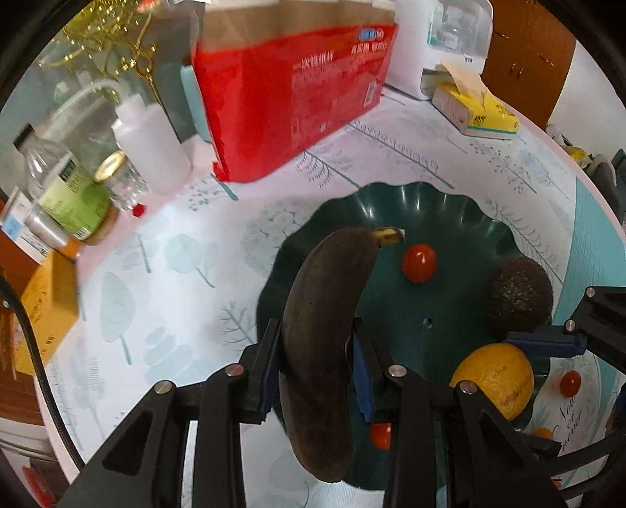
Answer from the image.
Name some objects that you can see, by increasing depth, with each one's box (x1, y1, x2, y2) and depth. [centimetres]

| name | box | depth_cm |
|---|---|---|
| red cherry tomato | [369, 423, 392, 451] | 10.6 |
| red cherry tomato | [402, 244, 437, 283] | 15.6 |
| dark green scalloped plate | [257, 182, 522, 490] | 15.8 |
| red cardboard box | [193, 25, 397, 182] | 16.2 |
| white plastic bottle | [112, 94, 191, 195] | 17.8 |
| small glass jar | [94, 150, 148, 210] | 20.0 |
| yellow tissue box | [432, 82, 519, 139] | 23.9 |

